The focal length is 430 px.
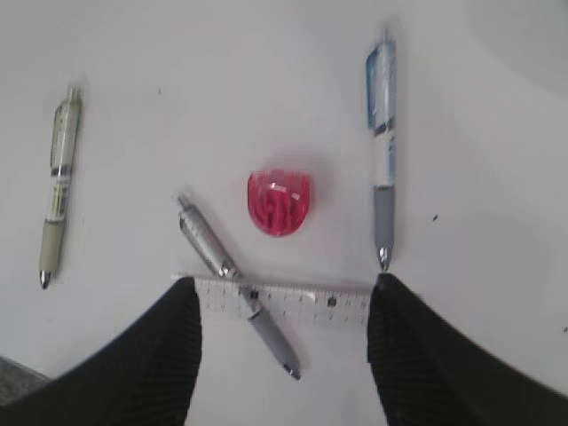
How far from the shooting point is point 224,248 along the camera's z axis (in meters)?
0.289

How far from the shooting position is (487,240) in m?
0.260

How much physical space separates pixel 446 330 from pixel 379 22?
7.98 inches

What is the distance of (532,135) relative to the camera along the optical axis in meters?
0.244

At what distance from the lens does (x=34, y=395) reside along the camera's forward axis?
0.222 feet

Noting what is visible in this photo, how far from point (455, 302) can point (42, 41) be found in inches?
12.20

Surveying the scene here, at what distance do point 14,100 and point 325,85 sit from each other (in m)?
0.208

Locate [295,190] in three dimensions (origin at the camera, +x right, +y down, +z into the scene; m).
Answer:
(0.006, -0.003, 0.257)

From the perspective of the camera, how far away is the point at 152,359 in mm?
79

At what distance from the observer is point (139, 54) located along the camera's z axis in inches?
10.76

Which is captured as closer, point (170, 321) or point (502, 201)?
point (170, 321)

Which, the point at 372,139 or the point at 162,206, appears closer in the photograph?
the point at 372,139

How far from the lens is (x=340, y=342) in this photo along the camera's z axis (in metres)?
0.289

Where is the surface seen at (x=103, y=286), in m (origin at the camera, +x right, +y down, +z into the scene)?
(-0.129, 0.064, 0.311)

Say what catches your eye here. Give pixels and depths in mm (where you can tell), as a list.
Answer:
- pink pencil sharpener (280, 202): 259 mm
- clear ruler (306, 303)
- blue-grey pen (382, 163): 252 mm
- grey pen (232, 280): 284 mm

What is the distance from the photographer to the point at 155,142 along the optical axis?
0.283 meters

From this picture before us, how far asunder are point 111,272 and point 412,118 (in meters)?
0.226

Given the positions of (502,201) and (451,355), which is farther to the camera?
(502,201)
